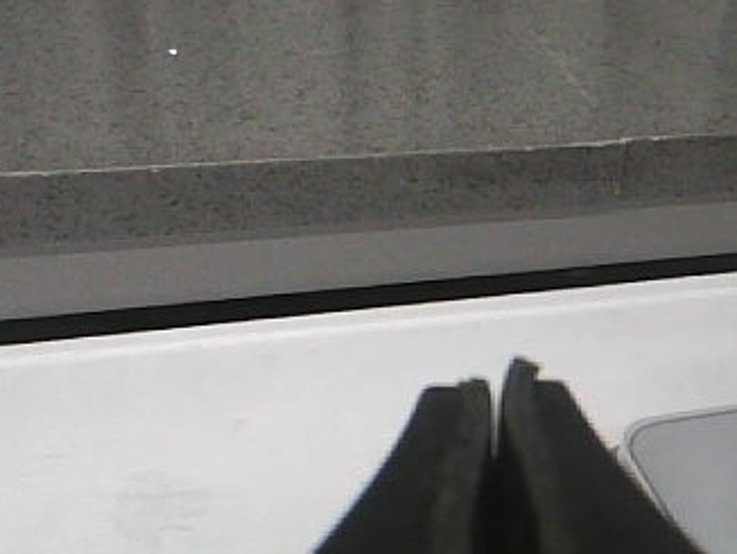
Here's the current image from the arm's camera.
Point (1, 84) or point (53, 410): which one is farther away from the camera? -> point (1, 84)
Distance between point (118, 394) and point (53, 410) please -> 3 centimetres
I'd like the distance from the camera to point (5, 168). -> 53 centimetres
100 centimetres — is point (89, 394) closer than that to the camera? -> yes
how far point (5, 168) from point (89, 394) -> 11 centimetres
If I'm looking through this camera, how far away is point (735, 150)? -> 60 centimetres
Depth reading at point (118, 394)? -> 55 centimetres
